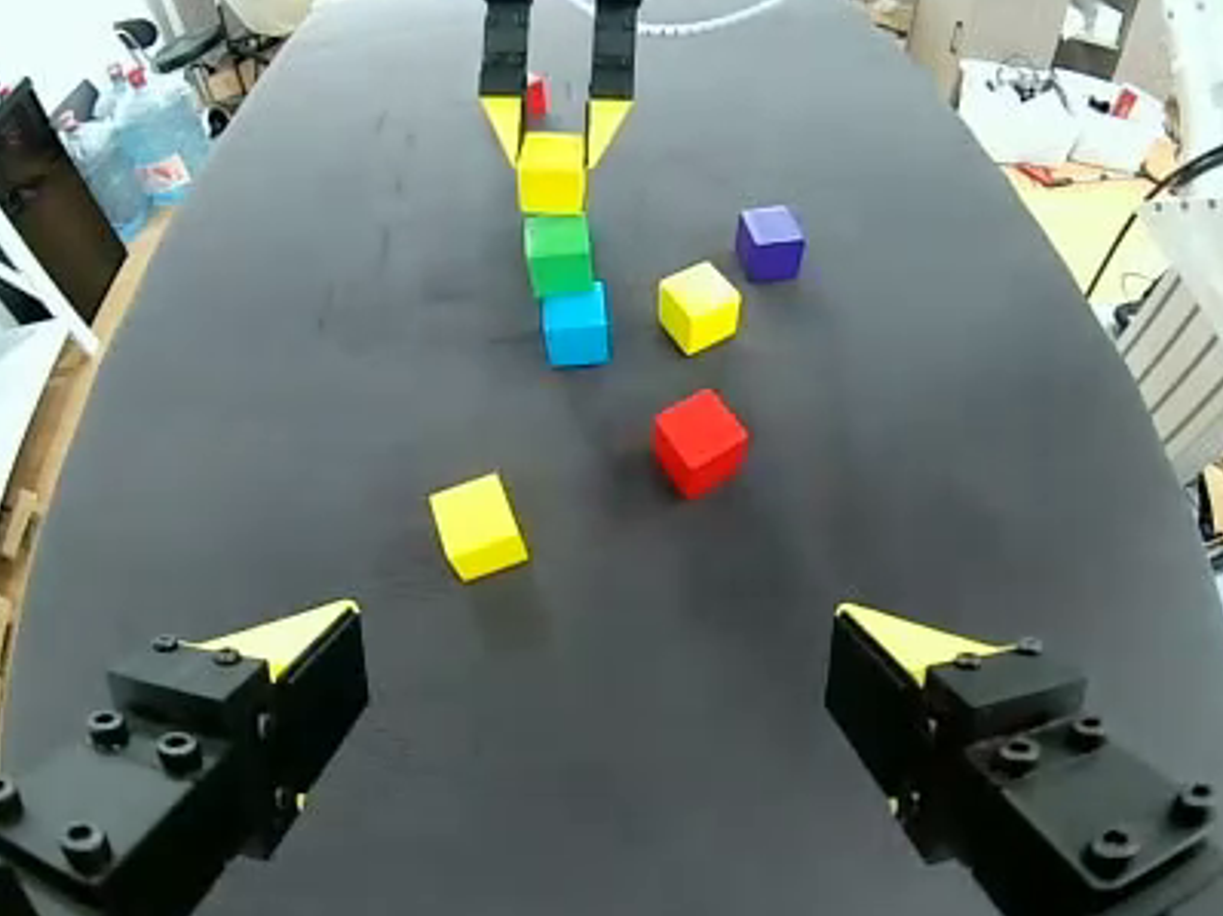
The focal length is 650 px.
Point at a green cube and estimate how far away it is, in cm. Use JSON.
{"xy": [553, 240], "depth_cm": 30.5}
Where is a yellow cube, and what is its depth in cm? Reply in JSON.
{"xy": [473, 510], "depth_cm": 25.6}
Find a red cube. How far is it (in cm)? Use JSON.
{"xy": [697, 433], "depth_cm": 27.0}
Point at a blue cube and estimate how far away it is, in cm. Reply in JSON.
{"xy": [574, 317], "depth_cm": 31.2}
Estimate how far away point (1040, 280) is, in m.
0.353
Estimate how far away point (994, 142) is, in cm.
161.7
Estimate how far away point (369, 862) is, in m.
0.191
